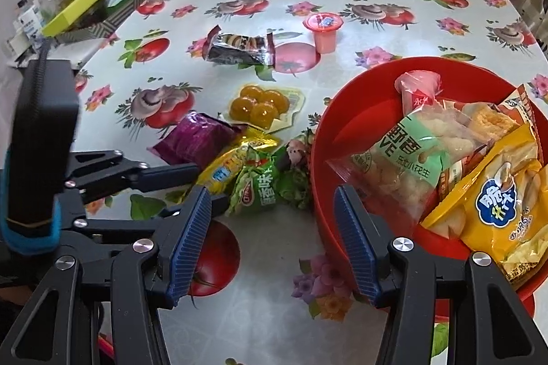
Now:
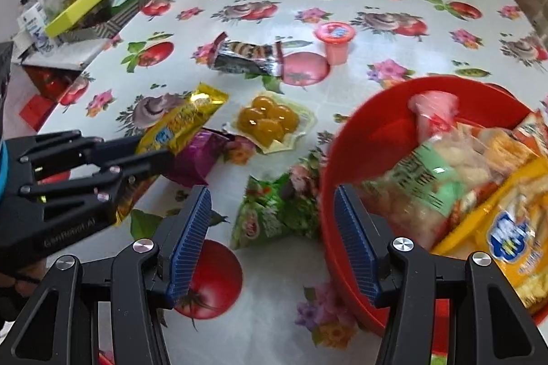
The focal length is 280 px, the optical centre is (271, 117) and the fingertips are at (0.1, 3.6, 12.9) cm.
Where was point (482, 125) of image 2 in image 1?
[467, 101]
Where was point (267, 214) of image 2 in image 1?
[263, 182]
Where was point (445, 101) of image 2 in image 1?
[429, 79]
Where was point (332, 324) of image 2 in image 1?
[329, 296]
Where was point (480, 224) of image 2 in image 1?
[468, 192]
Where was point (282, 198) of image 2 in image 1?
[278, 169]
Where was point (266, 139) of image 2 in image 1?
[264, 120]
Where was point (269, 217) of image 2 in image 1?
[264, 185]
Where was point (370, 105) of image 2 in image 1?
[355, 83]
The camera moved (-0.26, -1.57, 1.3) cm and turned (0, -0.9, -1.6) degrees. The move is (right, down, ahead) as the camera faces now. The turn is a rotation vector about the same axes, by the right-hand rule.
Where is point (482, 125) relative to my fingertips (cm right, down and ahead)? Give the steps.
Match in image 1: (467, 101)
Lens distortion: too large to triangulate
Estimated depth ≈ 20.8 cm
Right of the camera ≈ 19.9 cm
Down from the camera ≈ 0.7 cm
Offset = (right, down, depth) − fingertips = (19.9, 0.7, 20.8) − (0.1, 3.6, 12.9) = (19.8, -2.9, 7.9) cm
Would the fingertips close on that exact spot? no
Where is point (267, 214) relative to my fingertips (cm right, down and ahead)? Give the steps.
Match in image 1: (263, 182)
Lens distortion: too large to triangulate
Estimated depth ≈ 18.0 cm
Right of the camera ≈ -0.2 cm
Down from the camera ≈ 6.5 cm
Offset = (right, down, depth) − fingertips = (-0.2, 6.5, 18.0) − (0.1, 3.6, 12.9) = (-0.3, 2.9, 5.1) cm
Would the fingertips close on that exact spot? no
